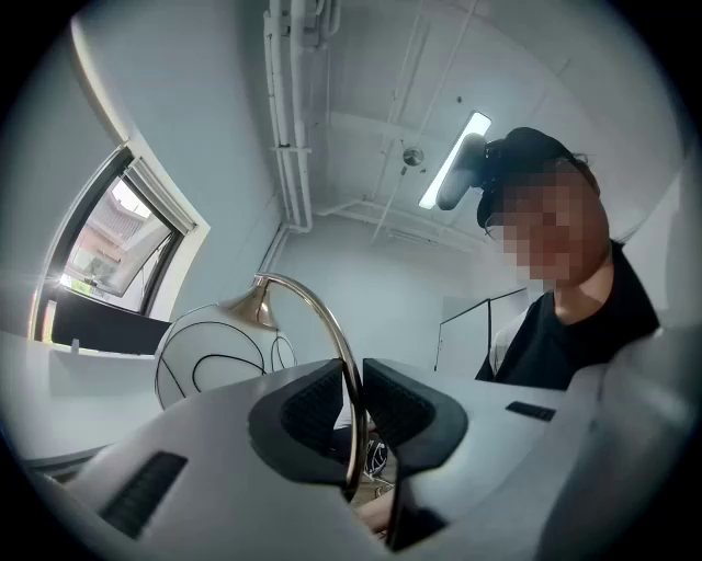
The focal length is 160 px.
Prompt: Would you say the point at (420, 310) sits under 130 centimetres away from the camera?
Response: no

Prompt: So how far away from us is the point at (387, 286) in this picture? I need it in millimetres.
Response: 2397 millimetres

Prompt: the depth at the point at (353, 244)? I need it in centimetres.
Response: 251.4 centimetres

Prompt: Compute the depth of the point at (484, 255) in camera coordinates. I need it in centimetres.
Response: 256.2 centimetres

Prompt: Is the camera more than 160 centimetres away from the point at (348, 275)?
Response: yes

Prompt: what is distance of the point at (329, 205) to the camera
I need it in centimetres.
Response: 237.7 centimetres

